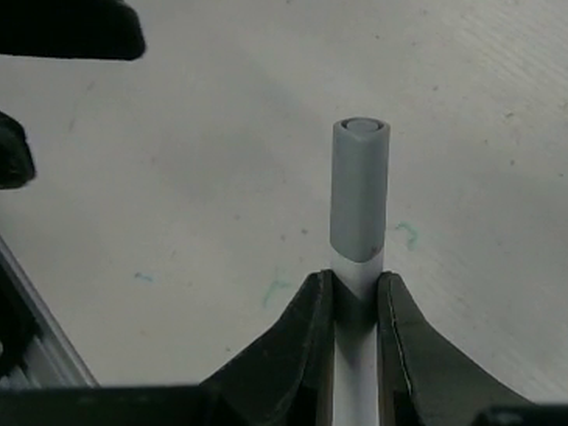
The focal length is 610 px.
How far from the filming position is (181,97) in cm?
42.5

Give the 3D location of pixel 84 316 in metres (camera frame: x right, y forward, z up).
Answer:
(-0.141, 0.464, -0.074)

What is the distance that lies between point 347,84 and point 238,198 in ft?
0.327

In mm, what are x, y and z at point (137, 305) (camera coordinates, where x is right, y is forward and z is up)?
(-98, 434, -62)

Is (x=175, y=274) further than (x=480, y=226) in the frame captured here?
Yes

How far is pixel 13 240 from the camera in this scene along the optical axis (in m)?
0.521

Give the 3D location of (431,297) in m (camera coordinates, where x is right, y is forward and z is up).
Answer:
(0.076, 0.312, -0.044)

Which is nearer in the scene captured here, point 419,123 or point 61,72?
point 419,123

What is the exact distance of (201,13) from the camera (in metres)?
0.420

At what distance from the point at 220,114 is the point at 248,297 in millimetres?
120

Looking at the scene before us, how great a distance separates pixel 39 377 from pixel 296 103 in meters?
0.287

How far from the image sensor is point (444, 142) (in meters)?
0.313

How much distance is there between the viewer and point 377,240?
0.432 ft

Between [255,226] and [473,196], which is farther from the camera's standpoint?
[255,226]

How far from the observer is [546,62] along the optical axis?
284mm

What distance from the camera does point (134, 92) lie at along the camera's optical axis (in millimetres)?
453

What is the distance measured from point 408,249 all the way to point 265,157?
110 millimetres

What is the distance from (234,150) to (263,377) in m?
0.317

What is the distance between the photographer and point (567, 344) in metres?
0.272

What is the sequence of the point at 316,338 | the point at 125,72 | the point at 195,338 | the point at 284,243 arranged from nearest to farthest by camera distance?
the point at 316,338
the point at 284,243
the point at 195,338
the point at 125,72

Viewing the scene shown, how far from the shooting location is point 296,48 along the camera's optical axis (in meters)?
0.372

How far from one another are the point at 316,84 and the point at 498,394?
30.0 centimetres

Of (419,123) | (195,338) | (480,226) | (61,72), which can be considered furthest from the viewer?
(61,72)
